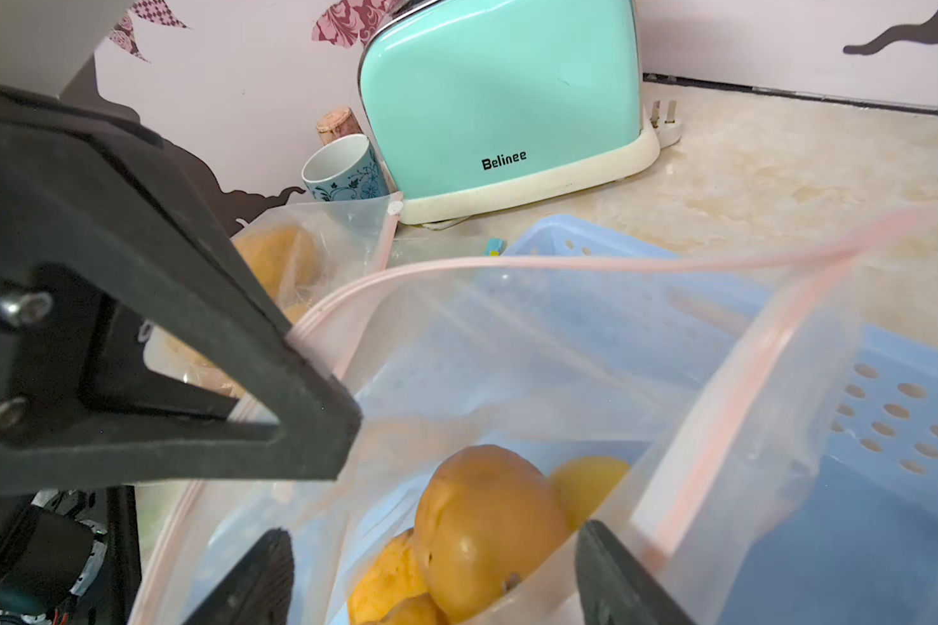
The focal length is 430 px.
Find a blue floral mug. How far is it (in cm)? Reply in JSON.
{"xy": [341, 174], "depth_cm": 42.4}
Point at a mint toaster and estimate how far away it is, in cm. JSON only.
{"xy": [506, 114], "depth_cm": 38.5}
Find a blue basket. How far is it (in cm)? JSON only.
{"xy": [895, 598], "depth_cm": 18.8}
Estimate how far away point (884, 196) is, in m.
0.314
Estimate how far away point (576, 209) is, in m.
0.423
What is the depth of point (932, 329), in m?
0.250
